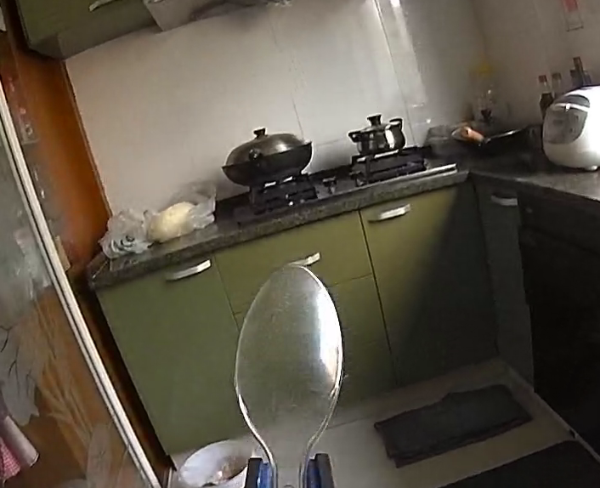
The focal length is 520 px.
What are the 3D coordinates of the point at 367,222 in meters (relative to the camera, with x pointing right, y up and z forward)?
(0.210, 0.071, 1.637)

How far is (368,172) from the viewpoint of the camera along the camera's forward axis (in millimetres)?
1816

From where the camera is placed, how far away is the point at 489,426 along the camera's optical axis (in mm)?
1553

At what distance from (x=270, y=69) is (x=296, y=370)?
2.050 meters

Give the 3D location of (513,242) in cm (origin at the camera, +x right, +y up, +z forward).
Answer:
(63.7, 2.4, 148.4)

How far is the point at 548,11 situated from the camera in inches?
64.48

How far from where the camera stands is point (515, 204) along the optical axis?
1.387 metres

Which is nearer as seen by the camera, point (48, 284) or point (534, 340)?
point (48, 284)

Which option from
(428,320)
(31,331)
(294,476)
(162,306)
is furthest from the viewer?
(428,320)

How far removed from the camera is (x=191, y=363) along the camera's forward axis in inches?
65.90

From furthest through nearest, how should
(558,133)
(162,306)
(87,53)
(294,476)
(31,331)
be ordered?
(87,53) → (162,306) → (558,133) → (31,331) → (294,476)

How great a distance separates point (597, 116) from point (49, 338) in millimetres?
1537

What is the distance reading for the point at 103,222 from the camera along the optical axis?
6.444 ft

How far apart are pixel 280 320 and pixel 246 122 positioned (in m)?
2.004

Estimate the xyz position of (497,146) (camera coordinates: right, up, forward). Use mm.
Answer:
(688, 364, 1741)

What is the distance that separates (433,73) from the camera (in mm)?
2116

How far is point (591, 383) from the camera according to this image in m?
1.177

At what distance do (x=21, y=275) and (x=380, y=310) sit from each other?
1.109 meters

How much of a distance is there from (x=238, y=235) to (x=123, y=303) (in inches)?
16.65

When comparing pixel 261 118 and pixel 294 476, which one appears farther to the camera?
pixel 261 118

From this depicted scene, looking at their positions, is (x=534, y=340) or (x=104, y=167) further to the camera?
(x=104, y=167)

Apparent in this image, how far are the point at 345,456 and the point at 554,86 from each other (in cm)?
152.3

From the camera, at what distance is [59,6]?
1.529 meters
